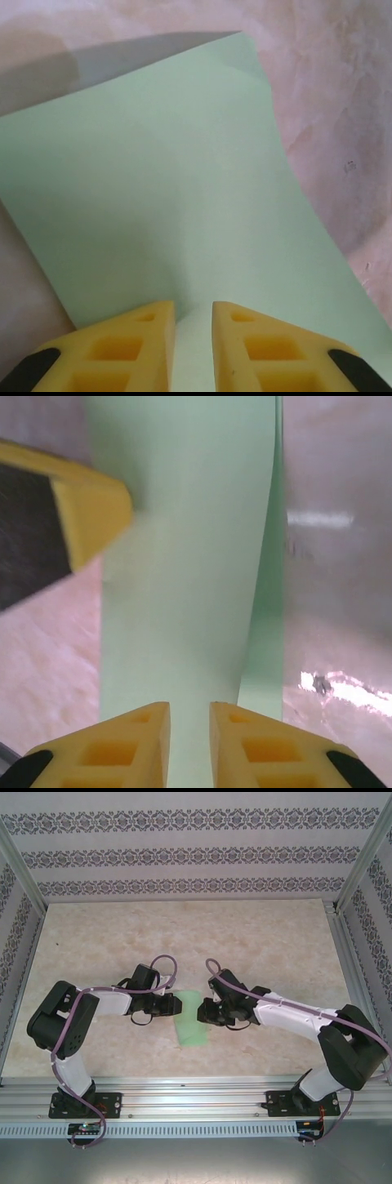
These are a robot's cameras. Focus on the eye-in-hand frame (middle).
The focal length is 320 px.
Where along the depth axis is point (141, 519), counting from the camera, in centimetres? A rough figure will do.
16 centimetres
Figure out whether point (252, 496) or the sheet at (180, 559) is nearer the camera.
point (252, 496)
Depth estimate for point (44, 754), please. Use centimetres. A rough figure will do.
6 centimetres
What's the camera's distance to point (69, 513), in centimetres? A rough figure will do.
10 centimetres
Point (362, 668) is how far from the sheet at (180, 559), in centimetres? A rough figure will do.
9 centimetres
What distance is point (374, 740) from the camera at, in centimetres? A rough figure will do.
12 centimetres
